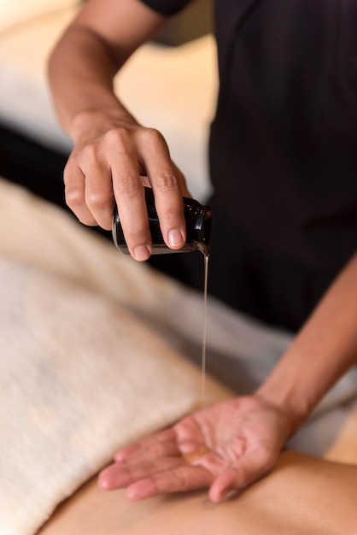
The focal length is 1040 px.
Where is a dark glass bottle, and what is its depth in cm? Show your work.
Position in the image: (192, 227)
Edge pixels: (113, 230), (211, 226)
Apparent span = √((211 - 113)² + (230 - 226)²) = 98 px
Physical span ≈ 8.0 cm
Depth = focal length · physical span / apparent span = 1040 · 8.0 / 98 = 84.9 cm
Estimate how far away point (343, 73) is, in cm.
104.9
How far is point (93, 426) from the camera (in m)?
1.021
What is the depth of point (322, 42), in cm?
105.6
